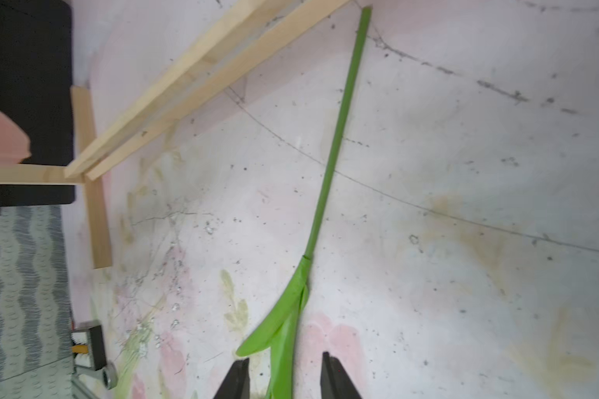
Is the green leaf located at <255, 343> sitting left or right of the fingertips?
Left.

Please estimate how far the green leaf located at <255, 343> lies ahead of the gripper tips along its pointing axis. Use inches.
3.5 inches.

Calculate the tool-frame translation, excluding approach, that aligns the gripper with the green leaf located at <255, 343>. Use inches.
0.9 inches left; 3.6 inches down.

